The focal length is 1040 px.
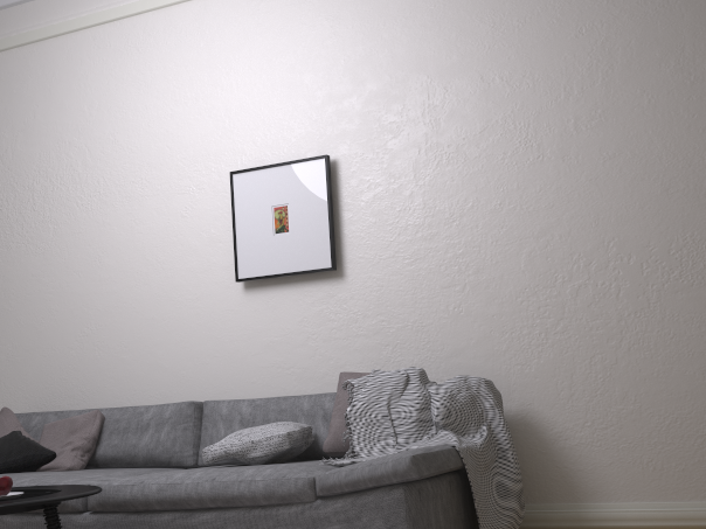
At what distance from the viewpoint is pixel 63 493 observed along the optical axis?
12.0 feet

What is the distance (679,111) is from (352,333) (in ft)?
6.03

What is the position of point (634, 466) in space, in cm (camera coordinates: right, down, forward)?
(122, 87, 440)

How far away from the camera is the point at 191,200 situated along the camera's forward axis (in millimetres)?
5599

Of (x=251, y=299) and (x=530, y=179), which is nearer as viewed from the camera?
(x=530, y=179)

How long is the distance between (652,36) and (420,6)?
1.14 m

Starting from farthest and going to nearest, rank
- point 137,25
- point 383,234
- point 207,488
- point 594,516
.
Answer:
point 137,25 → point 383,234 → point 594,516 → point 207,488

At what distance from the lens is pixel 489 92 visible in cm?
487

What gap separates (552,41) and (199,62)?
6.40 ft

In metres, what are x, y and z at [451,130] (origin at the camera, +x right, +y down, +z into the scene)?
(0.47, -0.63, 4.94)

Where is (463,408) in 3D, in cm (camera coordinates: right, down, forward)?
(47, 61, 435)

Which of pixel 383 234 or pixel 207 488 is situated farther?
pixel 383 234

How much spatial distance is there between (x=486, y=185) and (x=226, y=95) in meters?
1.57

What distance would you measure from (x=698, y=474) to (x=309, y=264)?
2.08m

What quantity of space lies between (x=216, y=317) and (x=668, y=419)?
93.3 inches

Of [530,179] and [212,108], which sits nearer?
[530,179]

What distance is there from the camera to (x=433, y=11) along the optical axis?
504 cm

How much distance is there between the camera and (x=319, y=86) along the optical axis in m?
5.29

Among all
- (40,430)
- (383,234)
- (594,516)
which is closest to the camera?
(594,516)

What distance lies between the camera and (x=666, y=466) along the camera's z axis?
14.2 feet

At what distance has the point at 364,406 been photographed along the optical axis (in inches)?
174

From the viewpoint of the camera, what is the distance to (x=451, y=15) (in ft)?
16.4

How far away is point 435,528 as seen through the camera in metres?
3.83
